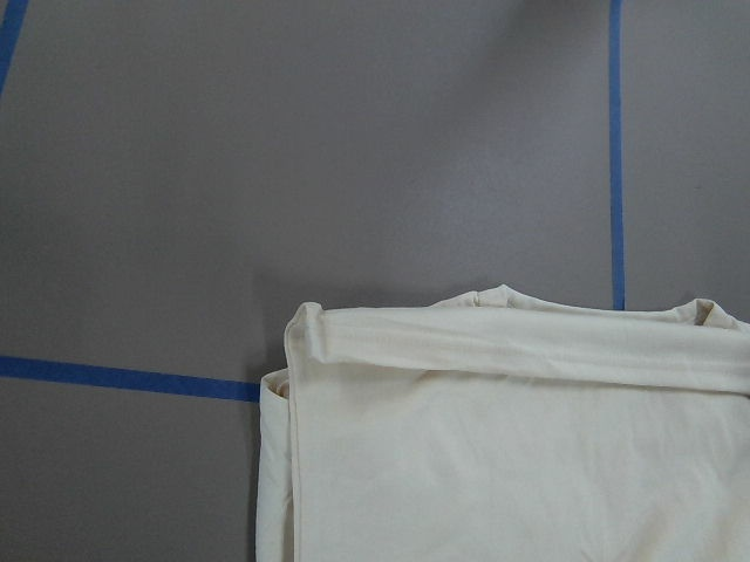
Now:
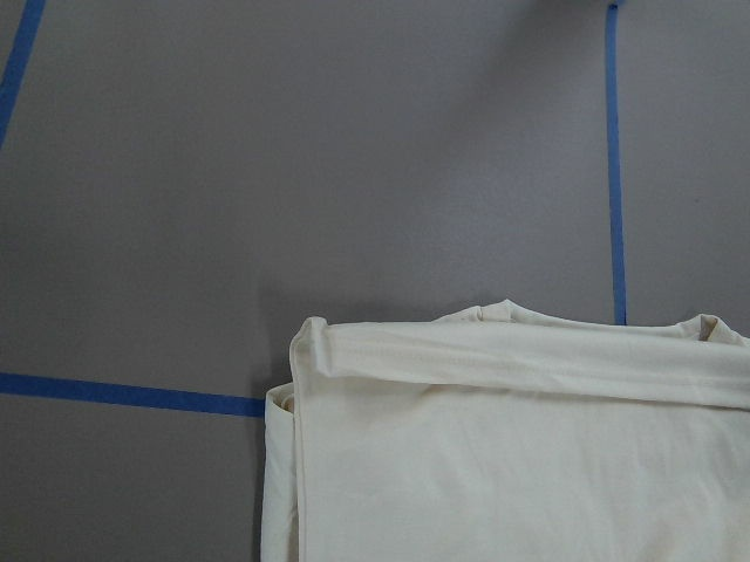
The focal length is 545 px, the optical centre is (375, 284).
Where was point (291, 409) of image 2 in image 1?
[286, 395]
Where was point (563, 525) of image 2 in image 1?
[557, 509]
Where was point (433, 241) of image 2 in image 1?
[430, 225]
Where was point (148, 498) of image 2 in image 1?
[143, 483]
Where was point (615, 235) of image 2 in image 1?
[614, 220]
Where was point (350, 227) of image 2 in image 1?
[347, 211]
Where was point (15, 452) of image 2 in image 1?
[8, 438]
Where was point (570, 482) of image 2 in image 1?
[564, 467]
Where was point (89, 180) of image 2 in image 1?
[79, 162]
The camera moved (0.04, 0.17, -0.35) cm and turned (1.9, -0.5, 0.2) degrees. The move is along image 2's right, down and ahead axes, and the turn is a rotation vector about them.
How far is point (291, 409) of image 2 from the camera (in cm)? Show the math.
In image 1: (286, 395)
Lens distortion: small
Without the rotation = (286, 395) rotated by (-1.9, 0.5, -0.2) degrees = (291, 414)
Disparity in y = 414 - 409 = 5 px, too small to triangulate
Depth by eye ~ 29.7 cm
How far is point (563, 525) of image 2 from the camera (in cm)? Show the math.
In image 1: (557, 509)
Lens distortion: small
Without the rotation = (557, 509) rotated by (-1.9, 0.5, -0.2) degrees = (566, 531)
Disparity in y = 531 - 525 = 6 px, too small to triangulate
Depth by eye ~ 32.6 cm
